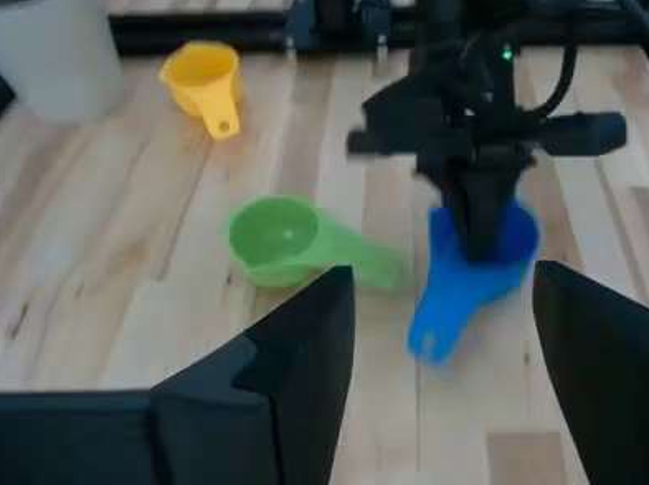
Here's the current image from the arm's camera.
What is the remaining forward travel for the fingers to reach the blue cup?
218 millimetres.

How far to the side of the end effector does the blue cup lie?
Right 38 millimetres.

